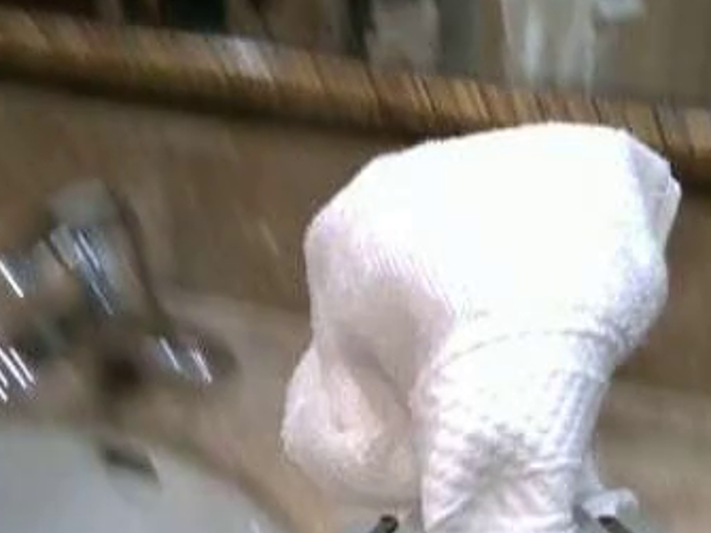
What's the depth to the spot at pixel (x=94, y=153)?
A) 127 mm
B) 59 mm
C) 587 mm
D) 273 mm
C)

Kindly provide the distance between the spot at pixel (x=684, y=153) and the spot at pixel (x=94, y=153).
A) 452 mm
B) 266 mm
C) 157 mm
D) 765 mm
A)

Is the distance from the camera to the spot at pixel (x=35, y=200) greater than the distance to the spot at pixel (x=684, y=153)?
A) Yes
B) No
A)

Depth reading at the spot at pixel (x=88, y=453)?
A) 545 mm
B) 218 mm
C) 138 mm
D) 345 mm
A)

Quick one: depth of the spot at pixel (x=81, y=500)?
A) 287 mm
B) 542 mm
B)

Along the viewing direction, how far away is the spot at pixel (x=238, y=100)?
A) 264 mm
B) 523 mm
B)

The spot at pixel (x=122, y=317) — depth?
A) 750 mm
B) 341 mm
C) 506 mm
C)

